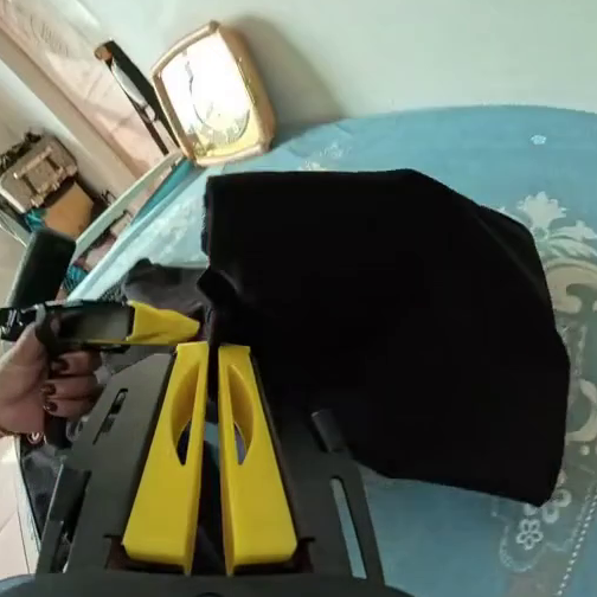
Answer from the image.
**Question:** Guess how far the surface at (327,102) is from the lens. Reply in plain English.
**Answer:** Measured from the camera, the surface at (327,102) is 83 cm away.

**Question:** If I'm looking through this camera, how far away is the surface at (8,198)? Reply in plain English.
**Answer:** The camera sees the surface at (8,198) at a depth of 176 cm.

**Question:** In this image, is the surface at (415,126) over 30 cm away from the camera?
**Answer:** Yes.

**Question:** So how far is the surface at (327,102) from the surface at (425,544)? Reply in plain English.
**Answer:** The direct distance between the surface at (327,102) and the surface at (425,544) works out to 93 cm.

